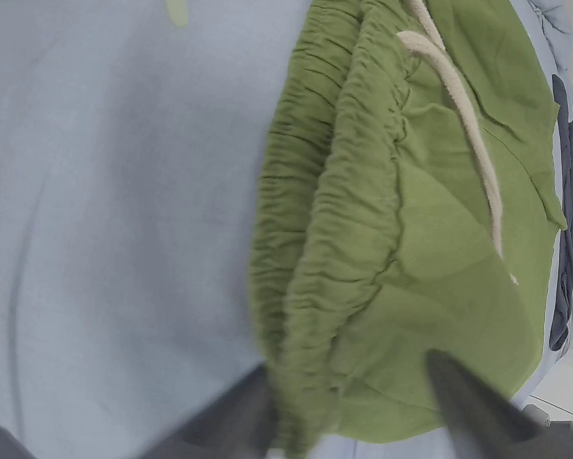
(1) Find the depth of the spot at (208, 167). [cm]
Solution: 8.6
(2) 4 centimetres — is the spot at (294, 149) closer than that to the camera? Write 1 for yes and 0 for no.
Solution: 0
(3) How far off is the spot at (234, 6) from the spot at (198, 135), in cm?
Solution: 5.4
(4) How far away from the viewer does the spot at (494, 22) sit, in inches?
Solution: 4.2
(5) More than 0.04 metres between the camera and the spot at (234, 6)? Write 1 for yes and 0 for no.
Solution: 1
